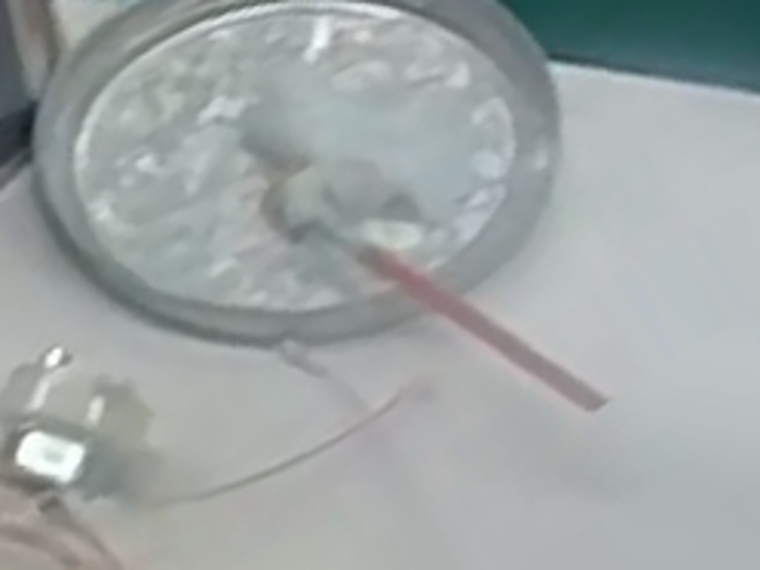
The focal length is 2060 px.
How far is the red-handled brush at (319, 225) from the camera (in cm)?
49.2
